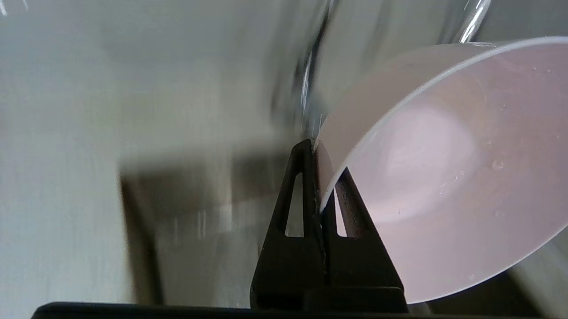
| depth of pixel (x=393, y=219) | 7.3 in. |
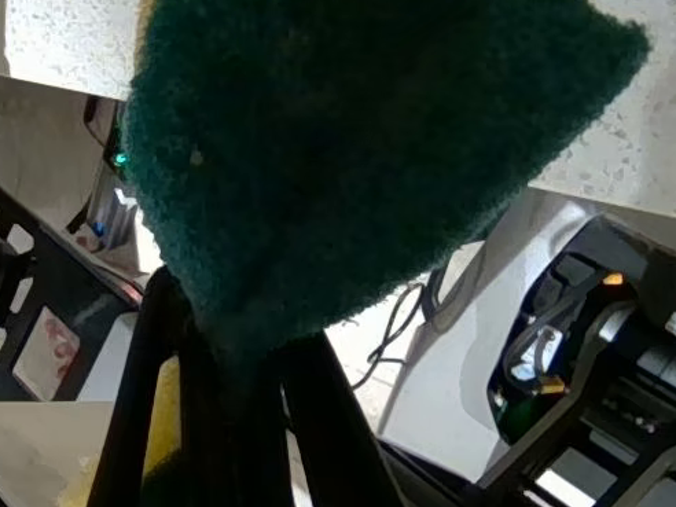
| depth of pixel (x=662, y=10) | 11.5 in. |
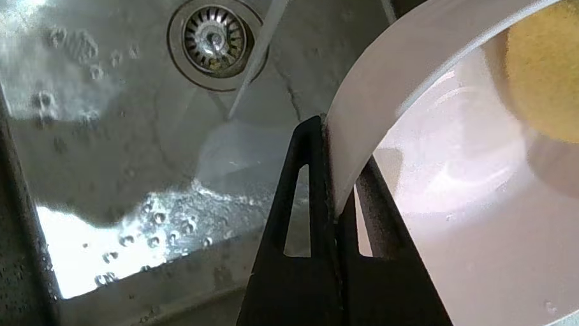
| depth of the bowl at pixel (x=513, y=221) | 7.1 in. |
